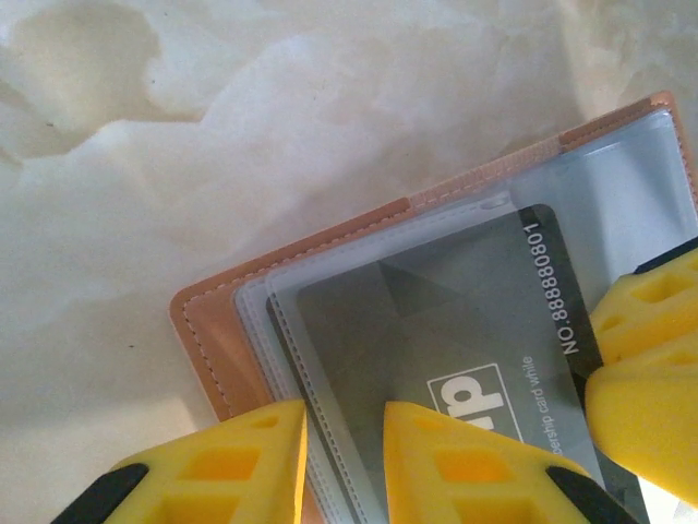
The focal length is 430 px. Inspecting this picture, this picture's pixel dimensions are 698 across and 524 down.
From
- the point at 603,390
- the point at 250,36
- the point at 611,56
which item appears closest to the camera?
the point at 603,390

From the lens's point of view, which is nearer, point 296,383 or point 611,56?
point 296,383

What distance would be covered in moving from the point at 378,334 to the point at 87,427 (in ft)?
0.20

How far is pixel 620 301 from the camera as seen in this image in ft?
0.31

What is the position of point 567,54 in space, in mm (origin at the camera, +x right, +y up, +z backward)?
(73, 68, -136)

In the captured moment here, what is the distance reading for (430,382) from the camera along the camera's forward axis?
90 millimetres

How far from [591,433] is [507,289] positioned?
3.0 cm

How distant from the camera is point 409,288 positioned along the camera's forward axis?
3.50 inches

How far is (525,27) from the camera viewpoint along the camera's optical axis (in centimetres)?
12.9

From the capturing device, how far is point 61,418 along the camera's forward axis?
82mm

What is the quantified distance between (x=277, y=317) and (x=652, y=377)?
0.221 feet

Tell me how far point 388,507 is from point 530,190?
7.9cm

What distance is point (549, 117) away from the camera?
133 millimetres

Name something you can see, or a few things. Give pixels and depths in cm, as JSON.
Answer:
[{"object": "card holder", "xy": [203, 328], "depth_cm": 9.1}, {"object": "dark grey card", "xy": [437, 317], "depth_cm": 8.9}]

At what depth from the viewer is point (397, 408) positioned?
85 mm

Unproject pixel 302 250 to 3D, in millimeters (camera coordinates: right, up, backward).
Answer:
(-9, 3, -100)

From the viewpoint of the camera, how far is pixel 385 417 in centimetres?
8.9
